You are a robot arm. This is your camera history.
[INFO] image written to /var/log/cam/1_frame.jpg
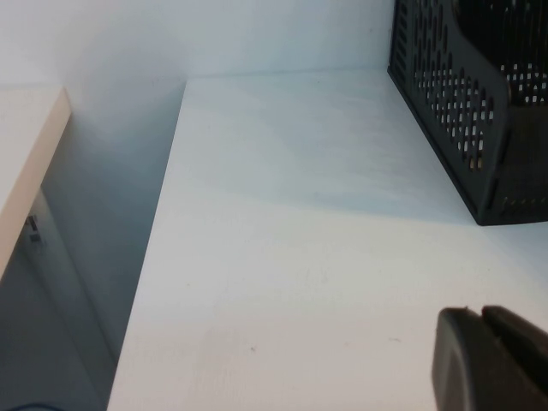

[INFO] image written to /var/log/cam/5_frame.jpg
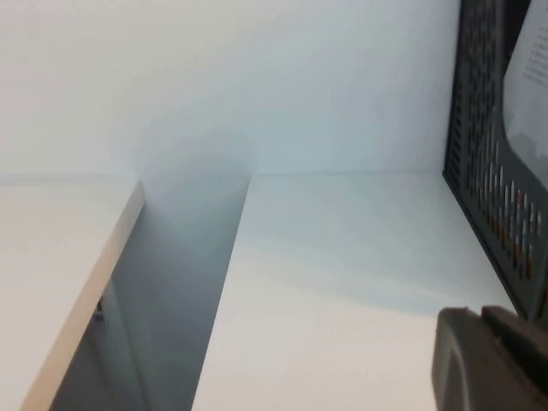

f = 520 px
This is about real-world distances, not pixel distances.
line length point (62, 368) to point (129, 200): 9.3 inches
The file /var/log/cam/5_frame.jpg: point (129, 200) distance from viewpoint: 23.6 inches
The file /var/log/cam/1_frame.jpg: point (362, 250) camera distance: 14.2 inches
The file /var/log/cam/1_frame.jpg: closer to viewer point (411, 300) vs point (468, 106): Point (411, 300)
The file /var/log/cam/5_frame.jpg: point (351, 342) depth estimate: 14.9 inches
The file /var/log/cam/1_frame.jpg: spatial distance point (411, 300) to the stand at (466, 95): 6.4 inches
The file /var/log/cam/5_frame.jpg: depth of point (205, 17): 20.8 inches
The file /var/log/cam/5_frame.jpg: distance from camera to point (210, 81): 22.2 inches
